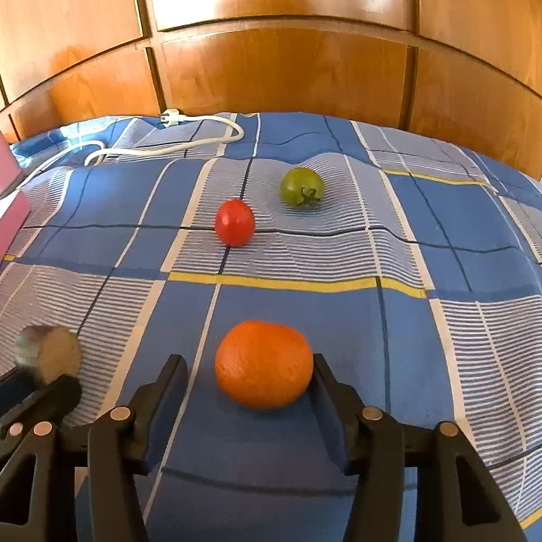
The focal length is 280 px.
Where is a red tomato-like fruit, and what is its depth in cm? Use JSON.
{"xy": [234, 223], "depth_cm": 16.3}
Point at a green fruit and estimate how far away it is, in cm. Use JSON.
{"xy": [301, 187], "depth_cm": 18.0}
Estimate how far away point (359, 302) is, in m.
0.14
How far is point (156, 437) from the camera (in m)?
0.07
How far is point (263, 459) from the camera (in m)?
0.09
